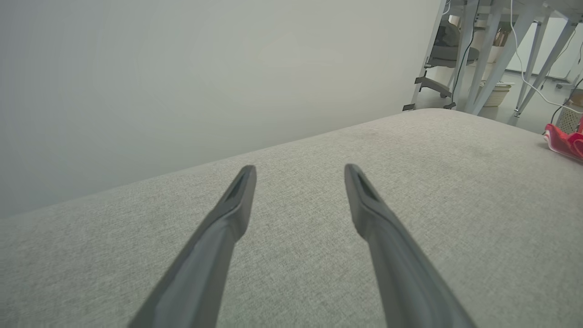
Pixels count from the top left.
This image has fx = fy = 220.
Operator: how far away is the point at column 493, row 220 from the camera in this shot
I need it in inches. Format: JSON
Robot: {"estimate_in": 7.1}
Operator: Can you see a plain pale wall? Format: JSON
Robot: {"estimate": true}
